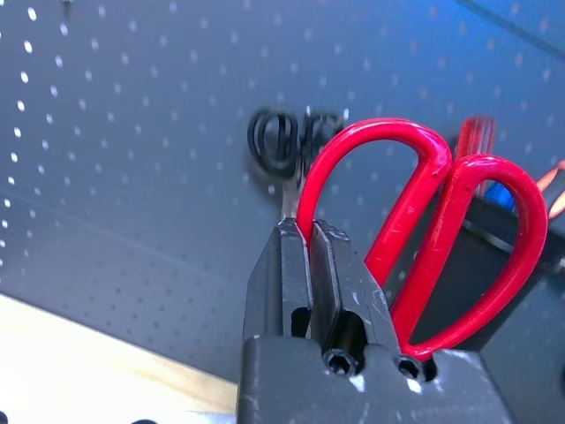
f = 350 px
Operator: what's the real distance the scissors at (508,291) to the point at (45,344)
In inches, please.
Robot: 15.6 inches.
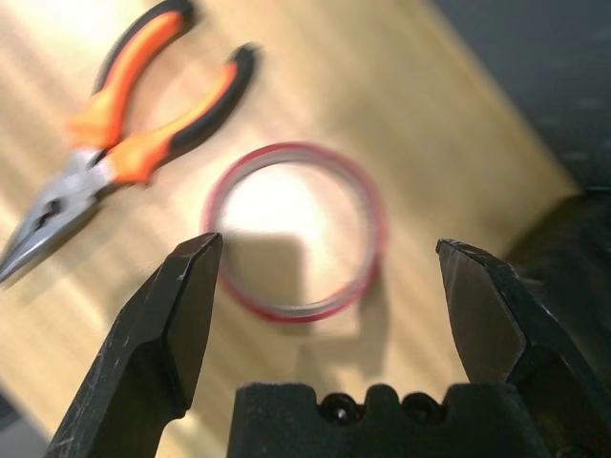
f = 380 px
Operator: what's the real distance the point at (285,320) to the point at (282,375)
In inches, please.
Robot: 1.0 inches.
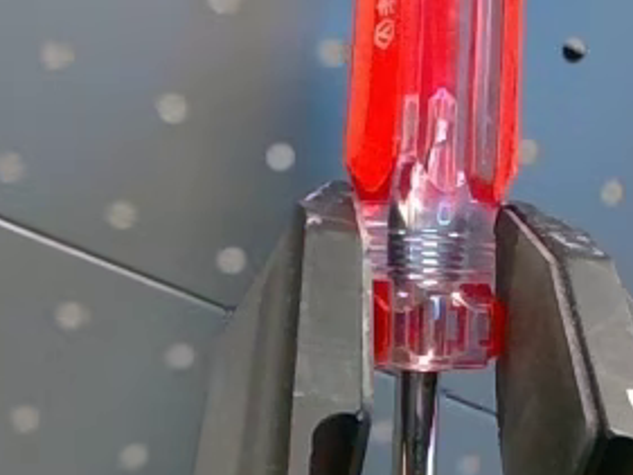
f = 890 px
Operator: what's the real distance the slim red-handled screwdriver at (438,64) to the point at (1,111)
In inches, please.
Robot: 4.0 inches.
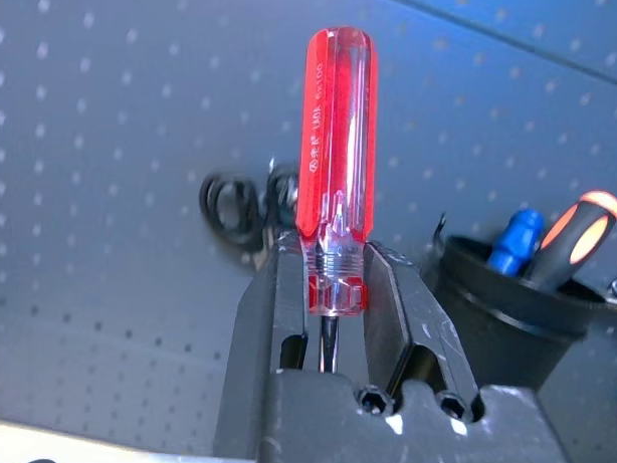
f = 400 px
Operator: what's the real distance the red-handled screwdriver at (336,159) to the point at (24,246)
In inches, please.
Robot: 10.6 inches.
